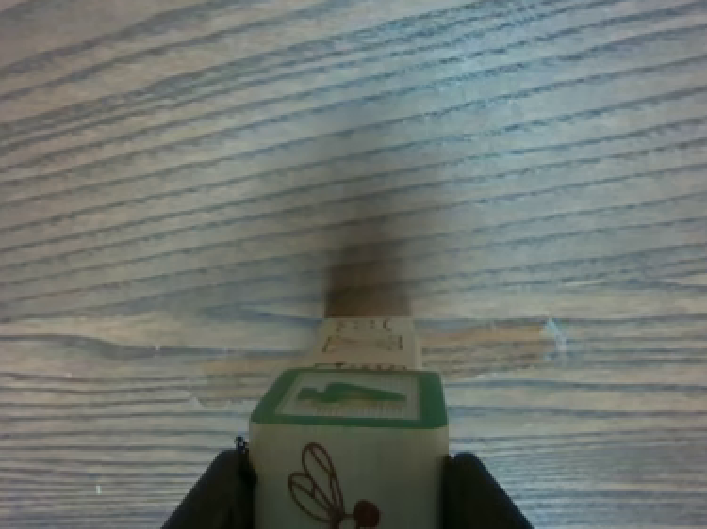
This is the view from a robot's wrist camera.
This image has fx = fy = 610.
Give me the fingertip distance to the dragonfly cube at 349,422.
1.5 centimetres
